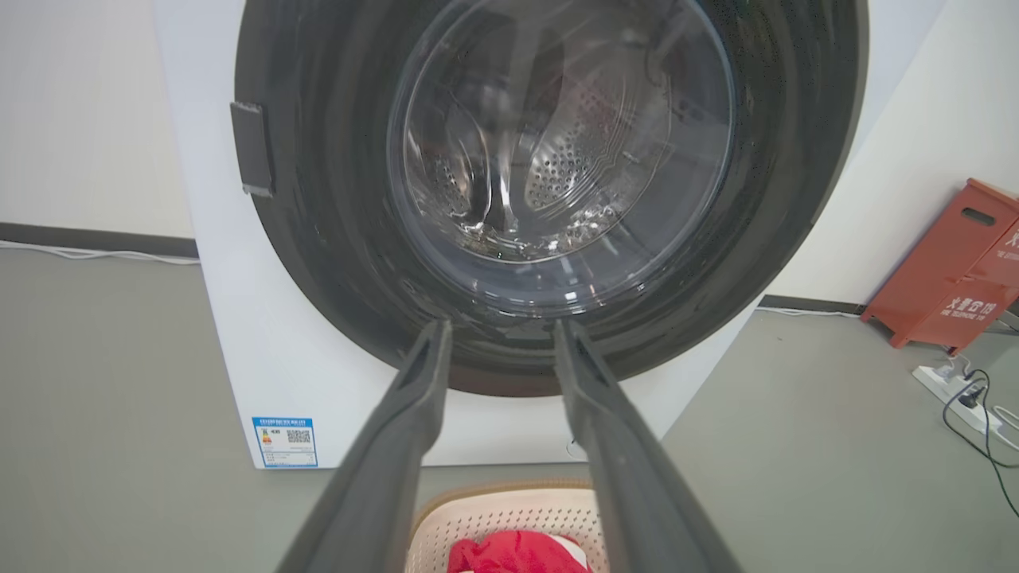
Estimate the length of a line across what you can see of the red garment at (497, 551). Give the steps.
Actual size ≈ 12.9 cm
Edges: (450, 551), (568, 551)
Size in pixels = 568 - 450 = 118 px
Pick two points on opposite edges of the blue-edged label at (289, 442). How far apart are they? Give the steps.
Actual size ≈ 6.8 cm
Edges: (259, 442), (314, 442)
Size in pixels = 314 - 259 = 55 px
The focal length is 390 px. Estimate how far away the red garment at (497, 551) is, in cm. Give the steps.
Distance = focal length × actual size / size in pixels = 390 × 12.9 / 118 = 42.6 cm
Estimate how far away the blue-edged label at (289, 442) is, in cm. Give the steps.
Distance = focal length × actual size / size in pixels = 390 × 6.8 / 55 = 48.2 cm
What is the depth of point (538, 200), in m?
0.380
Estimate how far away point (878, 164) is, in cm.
87.2
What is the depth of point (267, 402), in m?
0.432
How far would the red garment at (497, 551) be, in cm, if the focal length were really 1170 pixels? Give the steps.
Distance = focal length × actual size / size in pixels = 1170 × 12.9 / 118 = 127.9 cm
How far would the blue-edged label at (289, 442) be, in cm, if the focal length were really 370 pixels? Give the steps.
Distance = focal length × actual size / size in pixels = 370 × 6.8 / 55 = 45.7 cm
